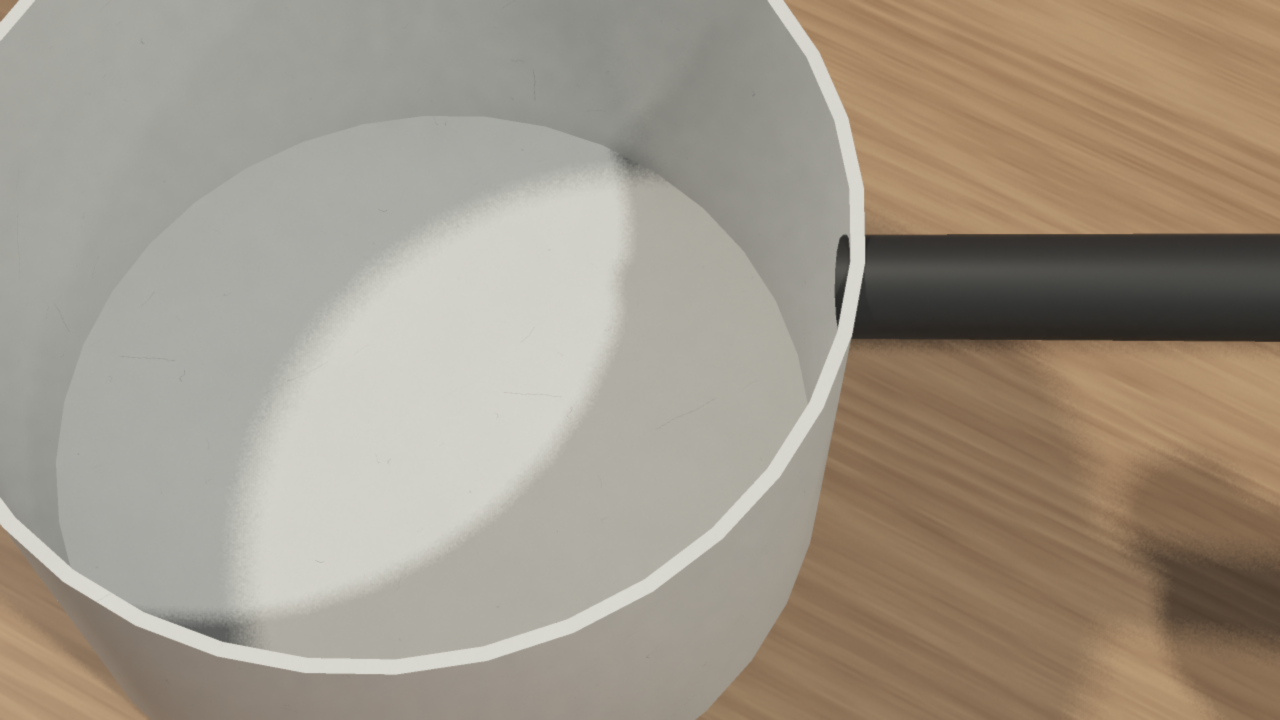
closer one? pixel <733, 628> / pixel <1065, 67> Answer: pixel <733, 628>
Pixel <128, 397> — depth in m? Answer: 0.618
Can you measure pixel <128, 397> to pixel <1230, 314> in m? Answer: 0.278
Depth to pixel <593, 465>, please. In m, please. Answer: 0.608
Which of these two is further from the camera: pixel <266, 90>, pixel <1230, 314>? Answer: pixel <266, 90>
